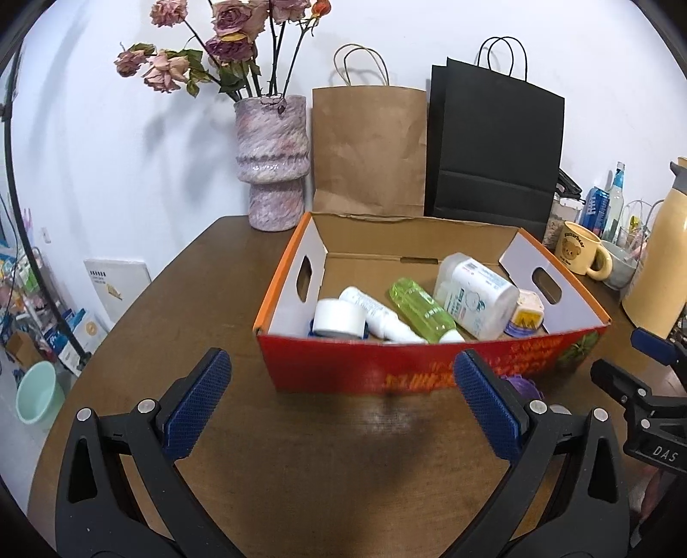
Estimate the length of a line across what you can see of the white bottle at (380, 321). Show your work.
Actual size: about 2.7 cm
Edge pixels: (371, 332), (391, 310)
Size in pixels = sqrt((391 - 371)^2 + (332 - 310)^2) = 30 px
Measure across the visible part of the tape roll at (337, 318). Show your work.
Actual size: about 4.2 cm
Edge pixels: (314, 316), (365, 321)
Size in pixels = sqrt((365 - 314)^2 + (321 - 316)^2) = 51 px
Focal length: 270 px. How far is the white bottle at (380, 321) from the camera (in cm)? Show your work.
Distance from the camera = focal length * actual size / size in pixels = 270 * 2.7 / 30 = 24.3 cm
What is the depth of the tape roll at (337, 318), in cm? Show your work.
Distance from the camera = focal length * actual size / size in pixels = 270 * 4.2 / 51 = 22.2 cm
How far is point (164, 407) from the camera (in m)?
0.06
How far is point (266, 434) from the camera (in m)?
0.16
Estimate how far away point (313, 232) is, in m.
0.34
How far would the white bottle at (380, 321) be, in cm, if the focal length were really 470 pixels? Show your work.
Distance from the camera = focal length * actual size / size in pixels = 470 * 2.7 / 30 = 42.3 cm
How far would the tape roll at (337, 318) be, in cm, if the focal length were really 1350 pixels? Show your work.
Distance from the camera = focal length * actual size / size in pixels = 1350 * 4.2 / 51 = 111.2 cm
